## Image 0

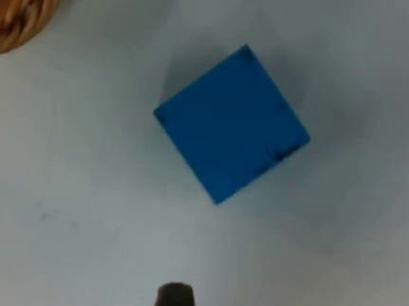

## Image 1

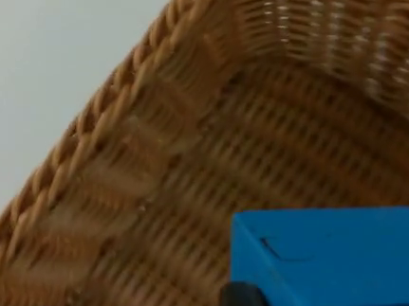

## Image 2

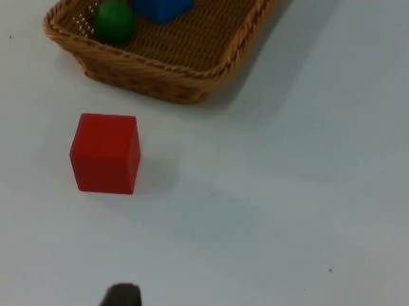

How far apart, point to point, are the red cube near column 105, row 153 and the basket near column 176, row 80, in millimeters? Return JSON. {"answer_mm": 97}
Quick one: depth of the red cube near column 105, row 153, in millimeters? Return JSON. {"answer_mm": 451}
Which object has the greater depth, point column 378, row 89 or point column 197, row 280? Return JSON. {"answer": "point column 378, row 89"}
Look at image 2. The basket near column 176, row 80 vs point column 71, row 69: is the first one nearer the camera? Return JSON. {"answer": true}
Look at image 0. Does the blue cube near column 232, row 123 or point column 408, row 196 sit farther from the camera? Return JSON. {"answer": "point column 408, row 196"}
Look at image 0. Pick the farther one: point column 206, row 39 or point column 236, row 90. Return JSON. {"answer": "point column 206, row 39"}
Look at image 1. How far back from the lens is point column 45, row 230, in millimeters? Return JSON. {"answer_mm": 212}
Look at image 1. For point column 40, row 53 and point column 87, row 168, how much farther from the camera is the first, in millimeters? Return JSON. {"answer_mm": 81}
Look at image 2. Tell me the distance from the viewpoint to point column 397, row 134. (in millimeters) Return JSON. {"answer_mm": 537}
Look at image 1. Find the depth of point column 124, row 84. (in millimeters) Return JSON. {"answer_mm": 222}
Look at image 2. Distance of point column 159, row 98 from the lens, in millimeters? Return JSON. {"answer_mm": 565}
